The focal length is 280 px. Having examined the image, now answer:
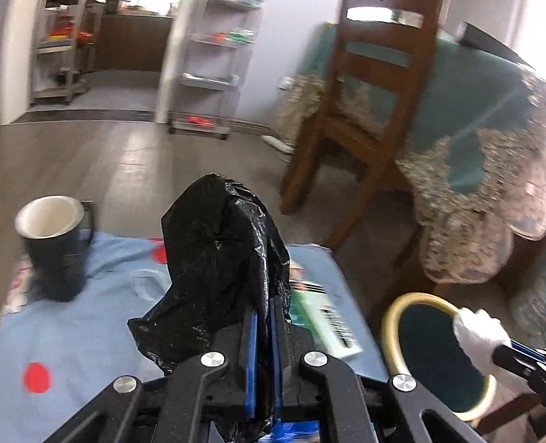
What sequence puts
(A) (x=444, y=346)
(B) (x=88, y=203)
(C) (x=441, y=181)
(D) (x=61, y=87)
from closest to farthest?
(B) (x=88, y=203) < (A) (x=444, y=346) < (C) (x=441, y=181) < (D) (x=61, y=87)

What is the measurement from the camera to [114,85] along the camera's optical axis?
7.025ft

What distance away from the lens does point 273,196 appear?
1161mm

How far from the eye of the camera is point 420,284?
53.5 centimetres

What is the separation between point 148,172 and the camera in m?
1.049

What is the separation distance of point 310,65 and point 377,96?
36.0 cm

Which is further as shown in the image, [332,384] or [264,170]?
[264,170]

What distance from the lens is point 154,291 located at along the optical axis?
0.343 m

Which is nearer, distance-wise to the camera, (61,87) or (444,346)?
(444,346)

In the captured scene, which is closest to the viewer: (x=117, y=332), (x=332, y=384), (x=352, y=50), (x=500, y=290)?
(x=332, y=384)

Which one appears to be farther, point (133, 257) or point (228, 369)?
point (133, 257)

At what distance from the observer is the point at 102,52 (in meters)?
2.384

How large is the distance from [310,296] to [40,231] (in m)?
0.362

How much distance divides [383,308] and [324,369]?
2.090 feet

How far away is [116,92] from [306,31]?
1.624 metres

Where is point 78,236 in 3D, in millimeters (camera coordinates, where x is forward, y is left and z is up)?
(265, 222, -14)

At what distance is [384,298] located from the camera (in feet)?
2.065

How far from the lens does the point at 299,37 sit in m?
1.438

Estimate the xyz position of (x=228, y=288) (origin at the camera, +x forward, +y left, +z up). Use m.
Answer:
(0.119, 0.019, -0.029)

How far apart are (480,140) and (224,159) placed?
3.722ft

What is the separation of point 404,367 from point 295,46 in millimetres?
1723

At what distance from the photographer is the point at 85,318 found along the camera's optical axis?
0.890ft

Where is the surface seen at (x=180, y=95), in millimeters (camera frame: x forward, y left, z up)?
(1460, 532, 745)
